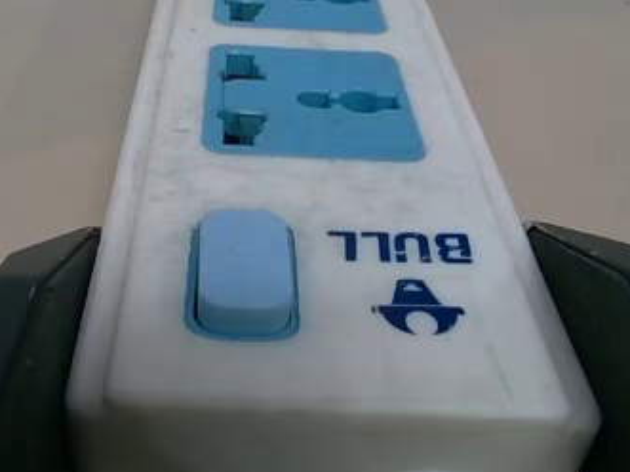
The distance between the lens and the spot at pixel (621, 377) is 3.1 inches.
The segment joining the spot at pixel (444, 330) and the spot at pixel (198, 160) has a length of 1.7 inches.
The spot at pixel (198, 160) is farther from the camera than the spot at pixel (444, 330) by 0.8 inches.
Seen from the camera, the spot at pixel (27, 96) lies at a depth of 6.6 inches.
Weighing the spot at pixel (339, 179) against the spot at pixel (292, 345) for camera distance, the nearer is the spot at pixel (292, 345).
